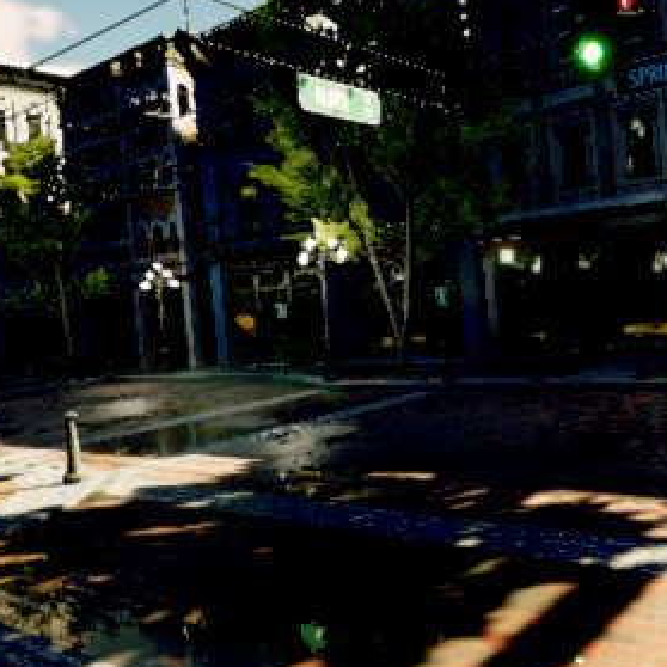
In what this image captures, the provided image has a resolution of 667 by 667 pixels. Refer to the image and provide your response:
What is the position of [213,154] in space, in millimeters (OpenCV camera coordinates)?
(-3970, -6149, 26266)

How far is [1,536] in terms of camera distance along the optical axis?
25.0 feet

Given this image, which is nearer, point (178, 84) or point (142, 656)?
point (142, 656)

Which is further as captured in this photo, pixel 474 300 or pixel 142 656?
pixel 474 300

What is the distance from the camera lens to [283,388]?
19.2 meters

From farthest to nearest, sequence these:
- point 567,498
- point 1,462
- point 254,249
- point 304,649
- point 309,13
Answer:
point 254,249 → point 309,13 → point 1,462 → point 567,498 → point 304,649

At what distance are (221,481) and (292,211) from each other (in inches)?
645

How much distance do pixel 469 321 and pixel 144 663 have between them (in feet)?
53.8

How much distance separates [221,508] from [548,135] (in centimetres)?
1426

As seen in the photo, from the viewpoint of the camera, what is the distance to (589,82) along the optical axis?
57.8 feet

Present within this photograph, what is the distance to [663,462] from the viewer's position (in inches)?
307

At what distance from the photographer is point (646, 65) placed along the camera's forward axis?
10455mm

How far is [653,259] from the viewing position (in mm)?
17031

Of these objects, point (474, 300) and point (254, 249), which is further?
point (254, 249)

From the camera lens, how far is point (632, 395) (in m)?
12.5

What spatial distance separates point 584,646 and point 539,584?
2.98 ft

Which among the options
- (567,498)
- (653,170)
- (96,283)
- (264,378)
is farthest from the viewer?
(96,283)

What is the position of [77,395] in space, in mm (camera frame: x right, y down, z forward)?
(-7294, 1751, 22752)

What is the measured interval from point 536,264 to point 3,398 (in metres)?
16.6

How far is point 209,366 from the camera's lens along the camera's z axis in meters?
28.2

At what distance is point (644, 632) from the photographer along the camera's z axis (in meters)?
4.09

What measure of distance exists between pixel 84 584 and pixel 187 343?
75.2 ft

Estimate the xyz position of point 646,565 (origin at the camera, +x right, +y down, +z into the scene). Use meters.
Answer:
(2.12, 1.55, 5.04)
